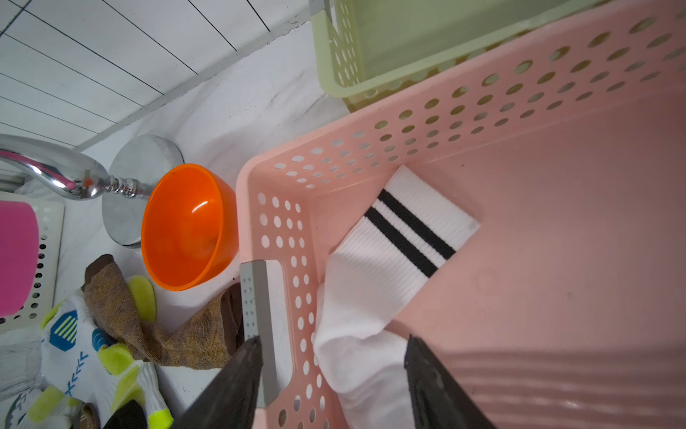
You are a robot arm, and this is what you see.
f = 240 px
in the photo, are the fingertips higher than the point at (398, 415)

Yes.

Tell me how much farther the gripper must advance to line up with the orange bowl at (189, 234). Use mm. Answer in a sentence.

The fingertips would draw level with the orange bowl after a forward move of 162 millimetres.

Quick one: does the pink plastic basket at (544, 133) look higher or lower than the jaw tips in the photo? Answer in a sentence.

The pink plastic basket at (544, 133) is higher in the photo.

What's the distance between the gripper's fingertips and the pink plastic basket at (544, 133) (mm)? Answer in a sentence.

Distance from the claw tips to the pink plastic basket is estimated at 198 millimetres.

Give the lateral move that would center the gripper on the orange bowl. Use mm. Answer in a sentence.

To line the gripper up with the orange bowl, it needs to move 159 millimetres left.

